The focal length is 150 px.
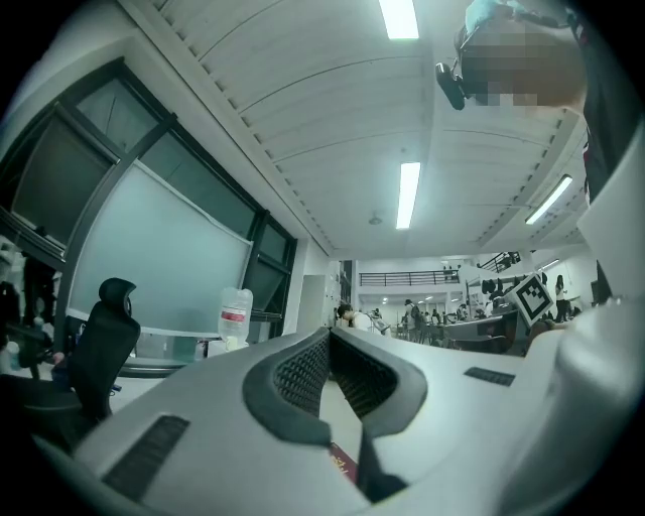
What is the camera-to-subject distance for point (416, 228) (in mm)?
2623

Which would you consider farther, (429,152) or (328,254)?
(328,254)

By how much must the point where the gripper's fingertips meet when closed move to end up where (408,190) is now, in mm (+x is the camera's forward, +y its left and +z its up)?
(1367, -902, 765)

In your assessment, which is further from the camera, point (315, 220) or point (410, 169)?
point (315, 220)

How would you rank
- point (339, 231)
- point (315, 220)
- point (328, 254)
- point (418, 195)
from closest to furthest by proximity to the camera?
point (418, 195)
point (315, 220)
point (339, 231)
point (328, 254)

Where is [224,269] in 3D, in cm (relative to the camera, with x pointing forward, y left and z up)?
(156.1, 115.7, -15.7)

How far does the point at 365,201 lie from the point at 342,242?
55.54 inches

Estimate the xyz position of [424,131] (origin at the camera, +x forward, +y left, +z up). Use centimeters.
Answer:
(110.5, -99.0, 124.2)

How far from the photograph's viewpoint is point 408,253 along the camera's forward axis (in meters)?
3.281

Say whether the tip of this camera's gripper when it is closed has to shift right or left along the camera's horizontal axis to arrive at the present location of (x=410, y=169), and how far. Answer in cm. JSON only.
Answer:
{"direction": "right", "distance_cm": 80.5}

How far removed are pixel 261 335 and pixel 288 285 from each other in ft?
3.211

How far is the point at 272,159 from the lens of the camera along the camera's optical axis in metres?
1.670

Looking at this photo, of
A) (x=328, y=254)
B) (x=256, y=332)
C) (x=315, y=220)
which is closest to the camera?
(x=256, y=332)

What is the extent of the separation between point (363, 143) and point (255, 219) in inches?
68.77

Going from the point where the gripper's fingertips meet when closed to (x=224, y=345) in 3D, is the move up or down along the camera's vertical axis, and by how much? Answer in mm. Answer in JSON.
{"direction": "down", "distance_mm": 621}

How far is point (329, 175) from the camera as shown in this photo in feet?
6.094

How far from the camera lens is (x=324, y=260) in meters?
3.608

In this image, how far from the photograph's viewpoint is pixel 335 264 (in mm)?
4434

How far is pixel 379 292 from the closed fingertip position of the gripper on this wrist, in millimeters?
5609

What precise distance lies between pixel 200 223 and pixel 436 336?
4.769 metres

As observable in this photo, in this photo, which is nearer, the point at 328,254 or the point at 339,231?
the point at 339,231

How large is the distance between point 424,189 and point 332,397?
3.182 metres

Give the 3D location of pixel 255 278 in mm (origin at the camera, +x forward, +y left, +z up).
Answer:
(2098, 1016, -332)

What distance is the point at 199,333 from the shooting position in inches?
46.33

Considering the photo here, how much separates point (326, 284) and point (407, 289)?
13.176 feet

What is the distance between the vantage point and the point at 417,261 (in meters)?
5.416

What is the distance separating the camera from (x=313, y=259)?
10.033 feet
